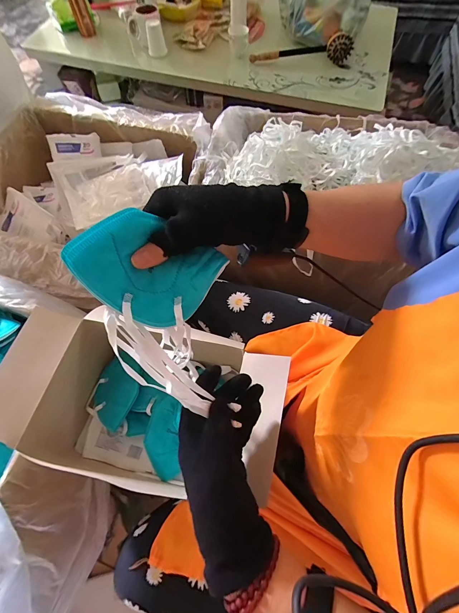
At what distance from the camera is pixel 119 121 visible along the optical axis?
2.389 feet

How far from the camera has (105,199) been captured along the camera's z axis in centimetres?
62.4

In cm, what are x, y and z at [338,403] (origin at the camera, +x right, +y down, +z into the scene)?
(12.4, 10.9, 32.1)

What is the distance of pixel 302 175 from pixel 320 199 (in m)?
0.345

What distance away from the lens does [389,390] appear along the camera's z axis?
256 millimetres

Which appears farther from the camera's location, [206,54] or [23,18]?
[23,18]

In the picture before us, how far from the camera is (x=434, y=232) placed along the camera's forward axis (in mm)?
278

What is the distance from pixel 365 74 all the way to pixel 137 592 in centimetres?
153.2

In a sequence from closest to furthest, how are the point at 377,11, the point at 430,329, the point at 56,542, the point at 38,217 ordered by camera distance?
the point at 430,329
the point at 56,542
the point at 38,217
the point at 377,11

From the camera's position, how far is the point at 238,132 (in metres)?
0.727

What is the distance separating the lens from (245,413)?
317 mm

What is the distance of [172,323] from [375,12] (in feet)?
5.849

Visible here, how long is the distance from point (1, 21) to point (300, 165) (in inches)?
99.80

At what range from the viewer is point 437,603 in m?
0.173

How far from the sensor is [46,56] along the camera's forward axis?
3.595 ft

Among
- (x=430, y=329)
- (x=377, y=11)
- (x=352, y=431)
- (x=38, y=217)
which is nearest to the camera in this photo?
(x=430, y=329)

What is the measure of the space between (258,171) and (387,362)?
479 millimetres

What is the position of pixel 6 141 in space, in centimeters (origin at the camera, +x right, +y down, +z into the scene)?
(-55.7, -41.3, 71.0)

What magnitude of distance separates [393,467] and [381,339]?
0.398 feet

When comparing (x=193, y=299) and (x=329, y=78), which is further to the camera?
(x=329, y=78)

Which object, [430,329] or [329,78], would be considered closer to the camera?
[430,329]

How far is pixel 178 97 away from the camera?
1.114 metres

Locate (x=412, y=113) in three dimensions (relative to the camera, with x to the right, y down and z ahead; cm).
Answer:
(101.6, -107.0, 157.8)
